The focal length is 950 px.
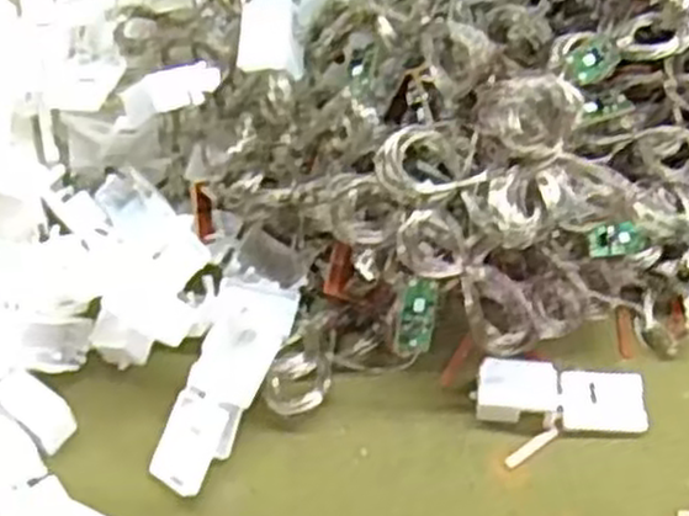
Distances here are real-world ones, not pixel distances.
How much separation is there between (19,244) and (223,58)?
9.1 centimetres

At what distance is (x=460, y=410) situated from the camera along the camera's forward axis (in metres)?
0.313

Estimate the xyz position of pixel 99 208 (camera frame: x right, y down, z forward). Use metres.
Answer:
(-0.085, -0.017, 0.328)

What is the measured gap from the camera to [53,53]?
12.84 inches

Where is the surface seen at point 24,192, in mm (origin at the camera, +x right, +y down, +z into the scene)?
(-108, -22, 318)

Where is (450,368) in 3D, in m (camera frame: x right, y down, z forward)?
(0.035, 0.037, 0.320)

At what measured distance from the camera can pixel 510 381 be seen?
1.008ft

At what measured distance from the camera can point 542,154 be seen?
27.5 centimetres

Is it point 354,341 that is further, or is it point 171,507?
point 354,341

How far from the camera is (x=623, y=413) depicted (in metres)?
0.310

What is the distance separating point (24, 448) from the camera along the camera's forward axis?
0.969 ft

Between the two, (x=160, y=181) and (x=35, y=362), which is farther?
(x=160, y=181)

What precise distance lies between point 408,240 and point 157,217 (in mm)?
98

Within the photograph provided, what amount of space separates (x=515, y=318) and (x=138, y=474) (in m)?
0.126

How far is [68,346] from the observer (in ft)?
1.034

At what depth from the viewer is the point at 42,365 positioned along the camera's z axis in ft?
0.990

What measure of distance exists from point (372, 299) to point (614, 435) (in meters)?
0.089

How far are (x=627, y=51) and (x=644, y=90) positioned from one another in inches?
0.86

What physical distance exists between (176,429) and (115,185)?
0.306ft

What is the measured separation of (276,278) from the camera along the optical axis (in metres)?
0.334

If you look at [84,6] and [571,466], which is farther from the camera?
[84,6]
